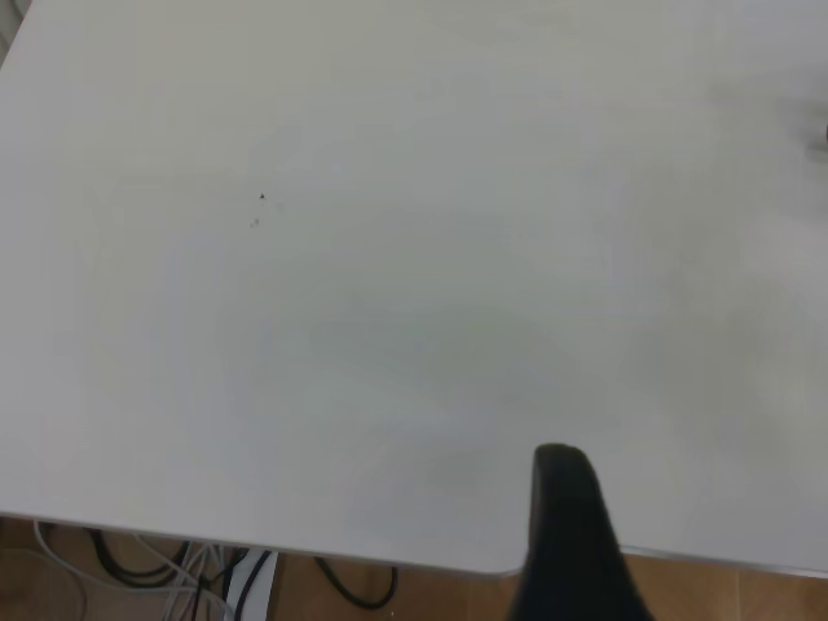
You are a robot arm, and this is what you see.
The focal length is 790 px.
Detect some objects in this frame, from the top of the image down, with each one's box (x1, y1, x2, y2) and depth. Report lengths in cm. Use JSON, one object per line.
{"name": "black cable", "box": [87, 529, 189, 589], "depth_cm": 138.4}
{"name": "white cable", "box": [210, 545, 224, 572], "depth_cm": 138.2}

